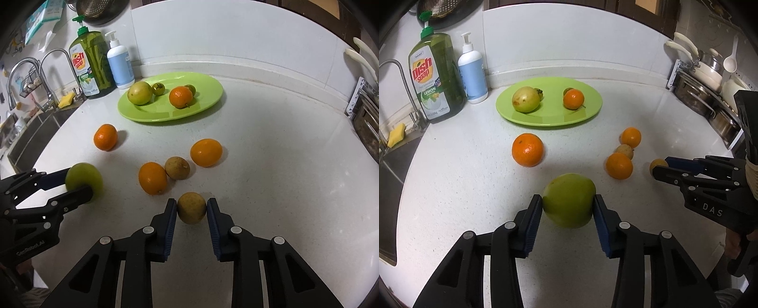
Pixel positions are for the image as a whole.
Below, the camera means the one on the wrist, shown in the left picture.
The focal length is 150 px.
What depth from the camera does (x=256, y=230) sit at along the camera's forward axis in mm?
127

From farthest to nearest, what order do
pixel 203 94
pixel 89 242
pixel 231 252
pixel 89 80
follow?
pixel 89 80, pixel 203 94, pixel 89 242, pixel 231 252

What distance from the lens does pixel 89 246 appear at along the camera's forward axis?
12.0 cm

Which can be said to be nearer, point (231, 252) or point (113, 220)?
point (231, 252)

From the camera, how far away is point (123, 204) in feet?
0.504

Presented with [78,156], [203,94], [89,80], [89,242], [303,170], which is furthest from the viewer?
[89,80]

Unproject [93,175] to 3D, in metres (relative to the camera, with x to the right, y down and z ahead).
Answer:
(-0.111, 0.014, 0.140)

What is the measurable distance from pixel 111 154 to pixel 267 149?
9.22 inches

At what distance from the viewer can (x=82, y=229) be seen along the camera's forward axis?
132mm

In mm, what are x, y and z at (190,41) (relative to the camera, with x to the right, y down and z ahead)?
(-3, -327, 290)

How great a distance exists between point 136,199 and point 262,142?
0.617 feet

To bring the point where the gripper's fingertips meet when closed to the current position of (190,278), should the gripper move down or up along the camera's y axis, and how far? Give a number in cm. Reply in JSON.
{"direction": "down", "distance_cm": 7.2}

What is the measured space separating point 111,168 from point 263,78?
1.365 feet

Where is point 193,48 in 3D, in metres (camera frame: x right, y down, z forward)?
(0.005, -0.312, 0.309)

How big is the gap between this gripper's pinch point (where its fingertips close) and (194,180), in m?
0.043

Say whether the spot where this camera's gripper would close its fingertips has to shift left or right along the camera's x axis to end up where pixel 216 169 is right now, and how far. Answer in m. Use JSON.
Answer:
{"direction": "right", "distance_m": 0.029}

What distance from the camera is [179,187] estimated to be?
0.540ft

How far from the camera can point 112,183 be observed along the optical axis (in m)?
0.171

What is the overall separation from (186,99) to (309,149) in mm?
226

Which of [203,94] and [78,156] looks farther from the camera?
[203,94]

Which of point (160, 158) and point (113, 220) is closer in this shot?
point (113, 220)

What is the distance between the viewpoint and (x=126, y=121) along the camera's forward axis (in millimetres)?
252

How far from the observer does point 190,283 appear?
0.102 metres

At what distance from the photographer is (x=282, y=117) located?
23.4 centimetres

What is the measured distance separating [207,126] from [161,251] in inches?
7.69

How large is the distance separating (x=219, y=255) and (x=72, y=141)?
1.115 feet

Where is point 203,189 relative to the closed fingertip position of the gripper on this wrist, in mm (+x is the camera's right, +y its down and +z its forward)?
(12, -7, 31)
